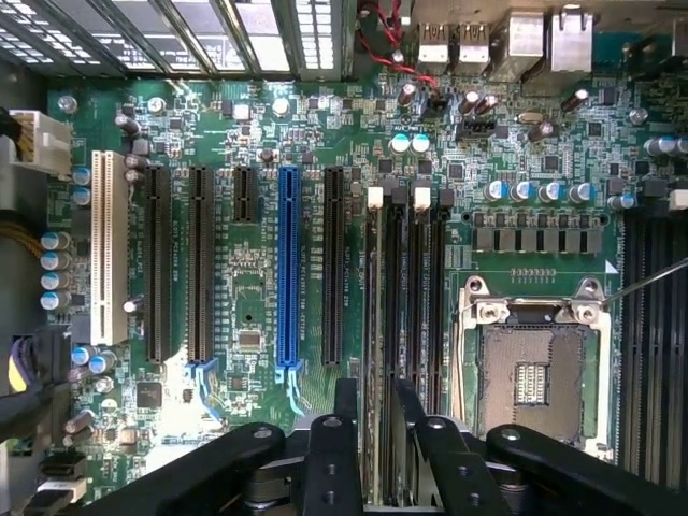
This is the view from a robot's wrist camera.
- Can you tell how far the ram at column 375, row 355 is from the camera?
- 20.1 centimetres.
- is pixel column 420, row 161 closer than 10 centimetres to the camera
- Nope.
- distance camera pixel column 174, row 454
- 20.1 centimetres.
